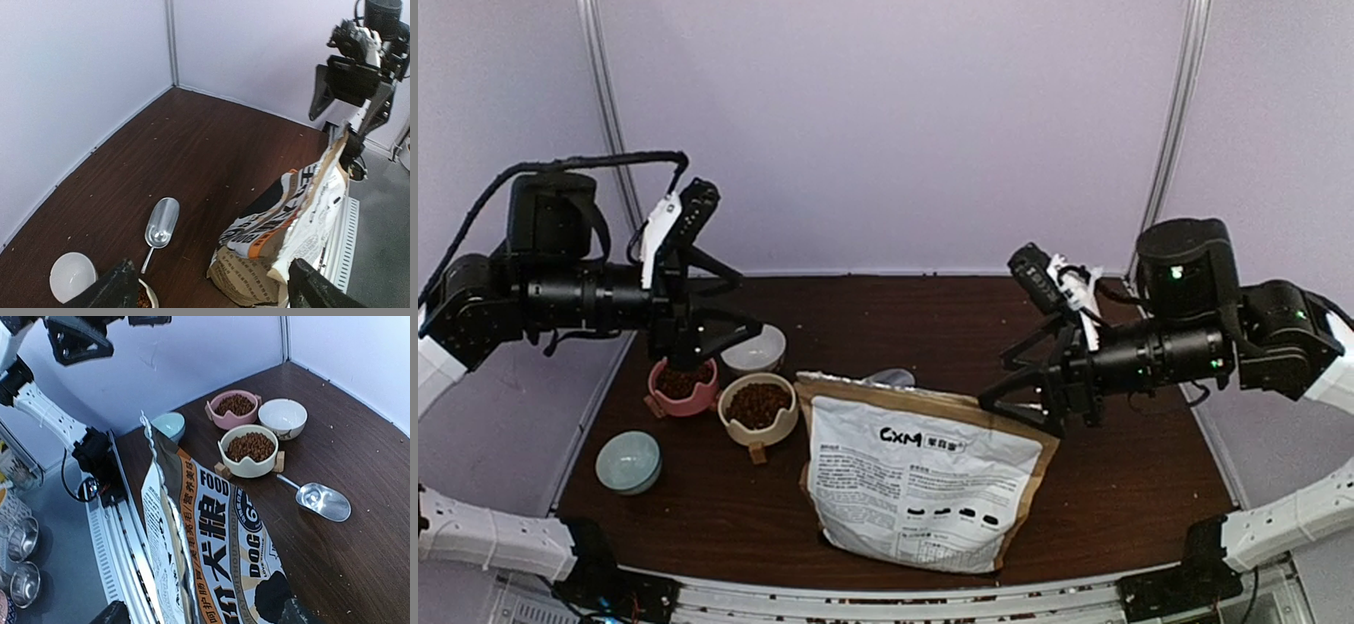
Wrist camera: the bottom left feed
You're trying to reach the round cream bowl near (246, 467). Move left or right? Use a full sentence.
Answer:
Aligning the TCP with the round cream bowl near (246, 467) requires a shift to the right.
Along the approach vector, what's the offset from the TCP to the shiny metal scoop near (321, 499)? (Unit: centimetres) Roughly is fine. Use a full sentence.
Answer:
In the pointing direction, the distance still to close between the jaws and the shiny metal scoop near (321, 499) is 31 cm.
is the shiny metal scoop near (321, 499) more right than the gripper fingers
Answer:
Yes
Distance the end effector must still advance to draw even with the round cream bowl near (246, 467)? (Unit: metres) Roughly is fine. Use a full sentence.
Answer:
The fingertips would draw even with the round cream bowl near (246, 467) after a forward move of 0.39 m.
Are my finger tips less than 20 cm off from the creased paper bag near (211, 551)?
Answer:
Yes
